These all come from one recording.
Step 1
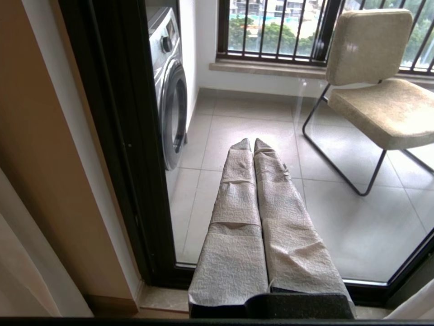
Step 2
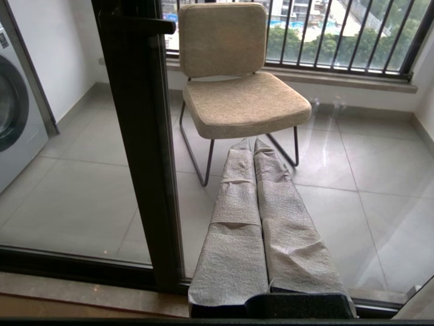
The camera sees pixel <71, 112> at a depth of 2.024 m.
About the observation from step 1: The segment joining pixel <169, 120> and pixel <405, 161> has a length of 1.462 m.
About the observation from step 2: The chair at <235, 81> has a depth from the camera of 1.727 m.
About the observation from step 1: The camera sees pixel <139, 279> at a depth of 1.104 m.
